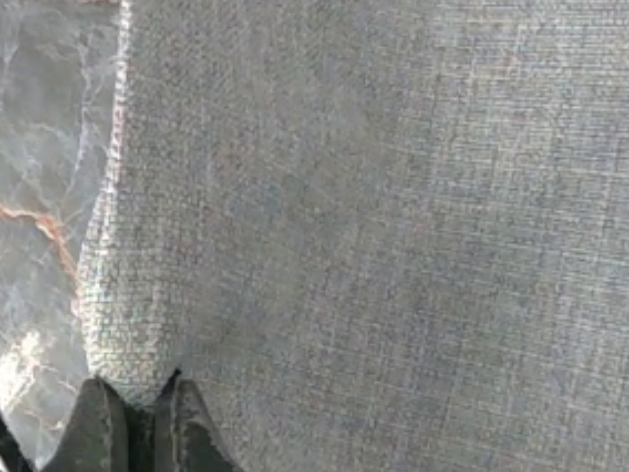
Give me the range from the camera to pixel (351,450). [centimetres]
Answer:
19 cm.
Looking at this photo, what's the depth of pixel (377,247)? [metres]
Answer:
The depth is 0.19 m.
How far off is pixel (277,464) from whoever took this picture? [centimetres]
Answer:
About 20 cm from the camera.
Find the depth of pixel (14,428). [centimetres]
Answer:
25 cm.
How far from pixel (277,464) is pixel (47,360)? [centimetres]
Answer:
Just about 8 cm.
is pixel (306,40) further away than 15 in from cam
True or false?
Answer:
False.
